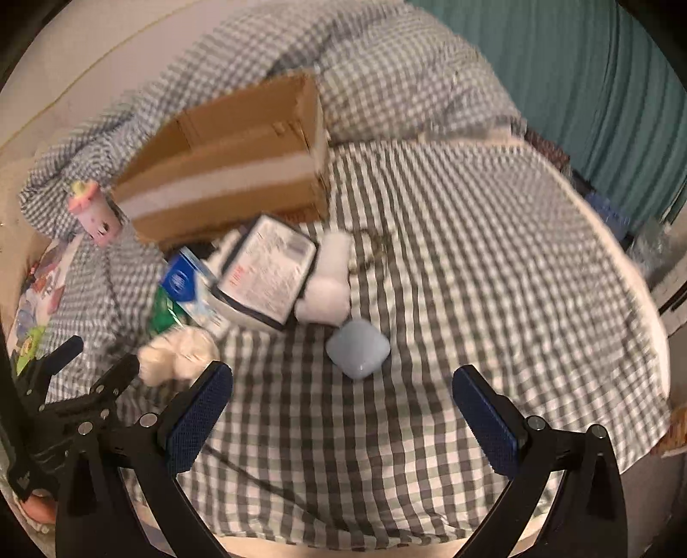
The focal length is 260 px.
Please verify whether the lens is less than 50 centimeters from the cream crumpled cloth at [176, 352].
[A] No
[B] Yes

[B] Yes

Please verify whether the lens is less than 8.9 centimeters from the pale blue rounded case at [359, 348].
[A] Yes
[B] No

[B] No

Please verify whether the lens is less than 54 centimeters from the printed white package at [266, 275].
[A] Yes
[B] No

[A] Yes

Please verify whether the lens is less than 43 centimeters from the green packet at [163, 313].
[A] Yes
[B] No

[A] Yes

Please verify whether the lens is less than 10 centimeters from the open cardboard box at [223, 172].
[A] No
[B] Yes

[A] No

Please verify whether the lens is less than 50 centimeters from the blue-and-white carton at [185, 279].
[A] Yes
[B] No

[A] Yes

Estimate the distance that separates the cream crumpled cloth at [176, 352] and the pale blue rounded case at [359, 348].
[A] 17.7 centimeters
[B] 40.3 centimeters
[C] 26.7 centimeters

[A] 17.7 centimeters

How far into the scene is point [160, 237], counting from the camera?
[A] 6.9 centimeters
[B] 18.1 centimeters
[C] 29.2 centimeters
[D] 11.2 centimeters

[C] 29.2 centimeters

